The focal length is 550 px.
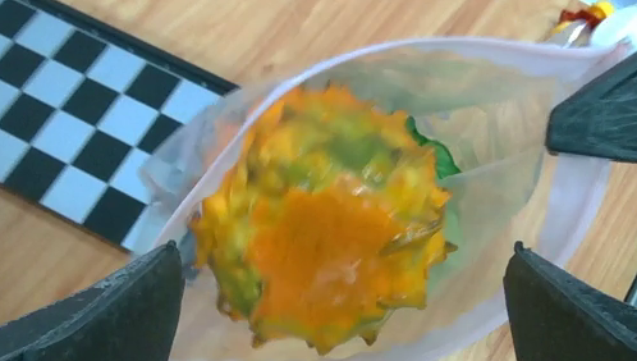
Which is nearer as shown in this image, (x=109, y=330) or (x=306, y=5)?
(x=109, y=330)

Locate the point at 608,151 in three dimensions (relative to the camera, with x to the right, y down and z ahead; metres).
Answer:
(0.084, -0.008, 0.155)

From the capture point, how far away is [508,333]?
429 mm

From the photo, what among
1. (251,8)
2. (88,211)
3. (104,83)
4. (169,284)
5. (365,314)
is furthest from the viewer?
(251,8)

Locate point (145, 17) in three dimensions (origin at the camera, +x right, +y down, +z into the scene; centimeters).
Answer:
(-16.2, -15.3, 53.3)

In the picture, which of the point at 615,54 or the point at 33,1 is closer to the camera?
the point at 615,54

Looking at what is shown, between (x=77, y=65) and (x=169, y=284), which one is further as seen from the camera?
(x=77, y=65)

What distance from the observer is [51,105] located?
45.3cm

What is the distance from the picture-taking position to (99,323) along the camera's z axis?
0.321 feet

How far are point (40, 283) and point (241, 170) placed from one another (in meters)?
0.33

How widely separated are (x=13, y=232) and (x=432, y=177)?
1.288ft

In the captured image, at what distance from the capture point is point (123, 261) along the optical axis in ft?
1.46

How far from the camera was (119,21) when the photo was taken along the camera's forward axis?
53.1 centimetres

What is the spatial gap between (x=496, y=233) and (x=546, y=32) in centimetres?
42.9

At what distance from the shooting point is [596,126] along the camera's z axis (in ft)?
0.51

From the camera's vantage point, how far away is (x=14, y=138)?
1.449ft

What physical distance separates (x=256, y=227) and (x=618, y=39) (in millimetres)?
124

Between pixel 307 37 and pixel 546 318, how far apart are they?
1.477 ft

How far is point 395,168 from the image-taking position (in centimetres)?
17.8

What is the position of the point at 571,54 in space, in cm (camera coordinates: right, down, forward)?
(7.5, -3.7, 15.9)

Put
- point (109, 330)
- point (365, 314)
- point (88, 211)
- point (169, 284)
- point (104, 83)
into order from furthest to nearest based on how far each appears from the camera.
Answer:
point (104, 83) > point (88, 211) > point (365, 314) > point (169, 284) > point (109, 330)

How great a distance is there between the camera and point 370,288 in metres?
0.17

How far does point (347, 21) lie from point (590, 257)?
12.21 inches
